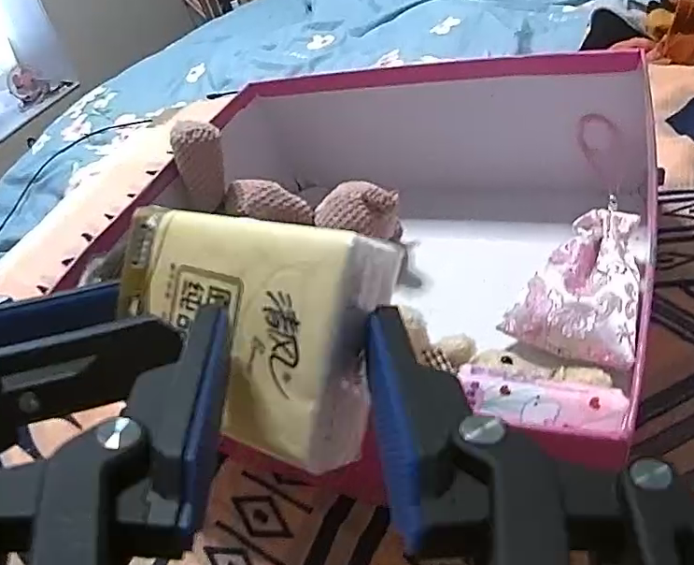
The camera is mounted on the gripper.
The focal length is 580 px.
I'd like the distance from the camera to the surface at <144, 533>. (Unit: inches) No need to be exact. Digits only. 3
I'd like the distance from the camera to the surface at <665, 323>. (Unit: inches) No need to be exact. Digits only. 11
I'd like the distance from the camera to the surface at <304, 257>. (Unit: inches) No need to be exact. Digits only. 5
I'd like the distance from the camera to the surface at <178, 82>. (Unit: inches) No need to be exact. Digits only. 45
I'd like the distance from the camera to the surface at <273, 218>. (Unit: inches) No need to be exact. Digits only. 13
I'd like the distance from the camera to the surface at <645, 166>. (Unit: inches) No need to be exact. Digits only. 13
